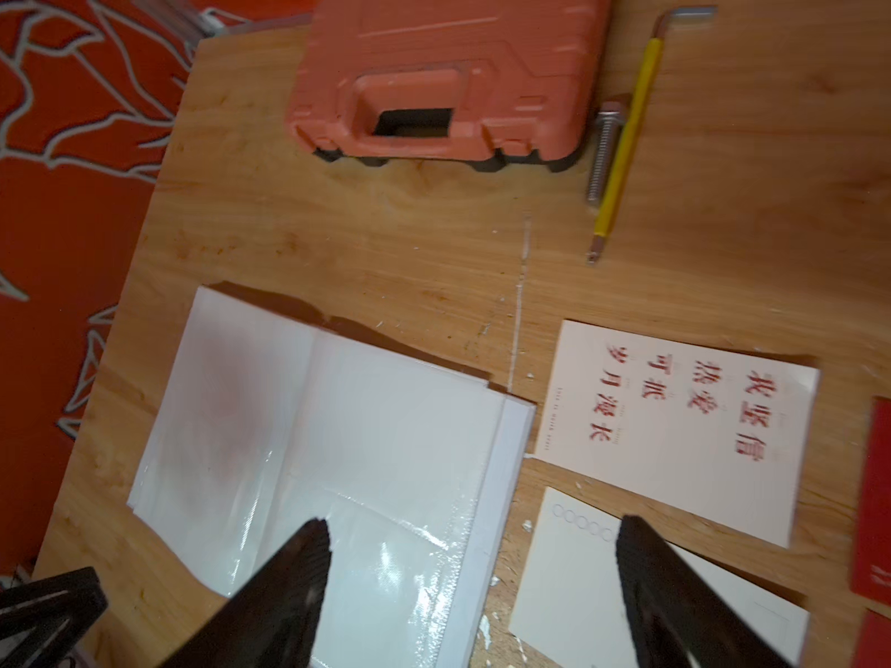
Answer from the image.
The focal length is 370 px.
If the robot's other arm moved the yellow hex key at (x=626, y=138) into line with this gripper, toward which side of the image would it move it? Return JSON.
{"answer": "left"}

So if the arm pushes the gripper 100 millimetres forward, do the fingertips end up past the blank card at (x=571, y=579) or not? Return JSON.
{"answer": true}

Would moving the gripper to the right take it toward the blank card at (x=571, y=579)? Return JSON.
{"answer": true}

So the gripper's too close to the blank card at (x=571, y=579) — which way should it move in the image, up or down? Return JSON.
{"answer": "up"}

